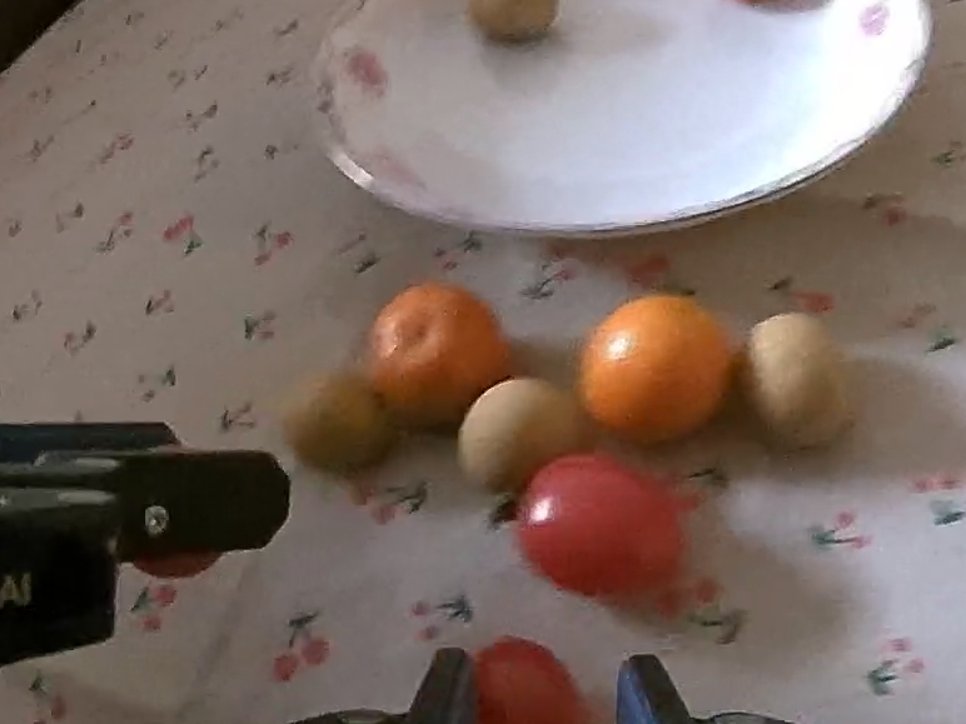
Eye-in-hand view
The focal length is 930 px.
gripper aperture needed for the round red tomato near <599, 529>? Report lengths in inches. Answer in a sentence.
Edge to edge, the round red tomato near <599, 529> spans 1.3 inches.

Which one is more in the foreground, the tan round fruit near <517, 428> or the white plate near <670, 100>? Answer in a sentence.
Checking the tan round fruit near <517, 428> against the white plate near <670, 100>, the one with less depth is the tan round fruit.

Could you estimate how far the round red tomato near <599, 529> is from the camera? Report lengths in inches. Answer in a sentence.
The round red tomato near <599, 529> is at a depth of 7.5 inches.

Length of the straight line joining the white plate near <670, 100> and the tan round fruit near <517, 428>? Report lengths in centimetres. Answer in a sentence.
A string stretched from the white plate near <670, 100> to the tan round fruit near <517, 428> would measure 12.8 centimetres.

